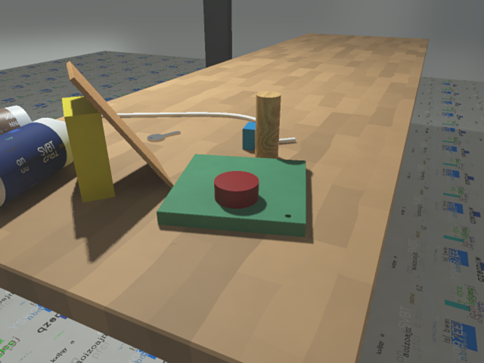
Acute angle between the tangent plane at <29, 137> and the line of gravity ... 59 degrees
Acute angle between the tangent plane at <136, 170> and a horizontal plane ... 0 degrees
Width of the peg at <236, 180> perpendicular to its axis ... 4 centimetres
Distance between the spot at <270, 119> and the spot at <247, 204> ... 14 centimetres
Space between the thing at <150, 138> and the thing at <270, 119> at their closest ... 14 centimetres
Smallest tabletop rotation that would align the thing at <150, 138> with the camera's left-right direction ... 49 degrees
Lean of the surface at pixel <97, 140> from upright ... 0 degrees
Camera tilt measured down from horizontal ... 27 degrees
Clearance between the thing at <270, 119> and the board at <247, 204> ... 2 centimetres
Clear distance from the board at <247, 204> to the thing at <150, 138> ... 10 centimetres
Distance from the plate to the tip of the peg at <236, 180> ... 2 centimetres
